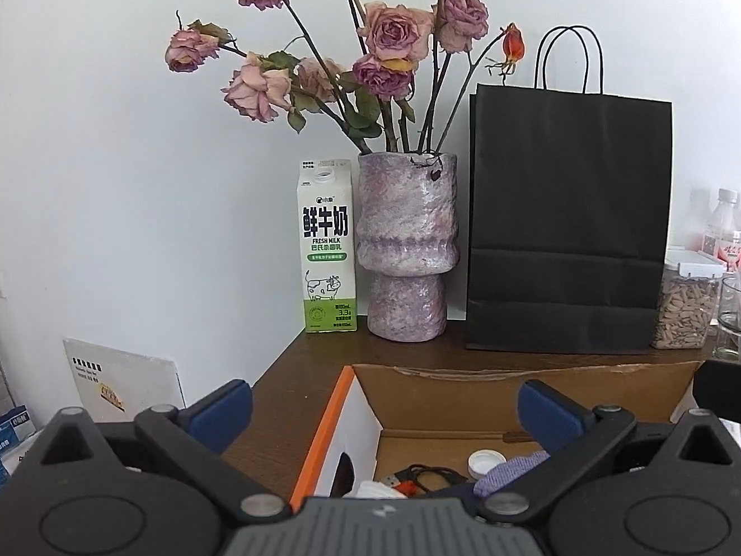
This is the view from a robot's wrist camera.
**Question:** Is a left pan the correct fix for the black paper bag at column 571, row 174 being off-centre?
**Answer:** no

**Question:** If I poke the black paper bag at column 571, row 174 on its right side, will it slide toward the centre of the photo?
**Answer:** yes

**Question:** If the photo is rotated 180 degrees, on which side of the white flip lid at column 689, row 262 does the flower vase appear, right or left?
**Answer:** right

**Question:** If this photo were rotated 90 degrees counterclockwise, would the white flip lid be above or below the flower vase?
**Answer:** above

